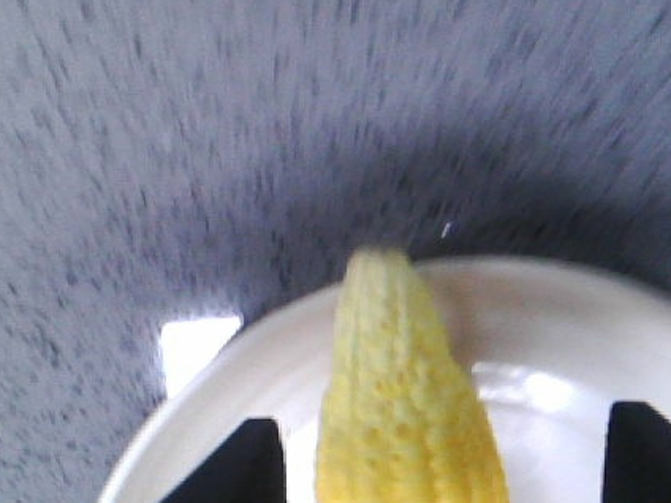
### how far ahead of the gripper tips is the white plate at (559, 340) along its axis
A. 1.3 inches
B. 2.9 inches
B

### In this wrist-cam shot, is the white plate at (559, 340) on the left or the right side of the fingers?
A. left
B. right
B

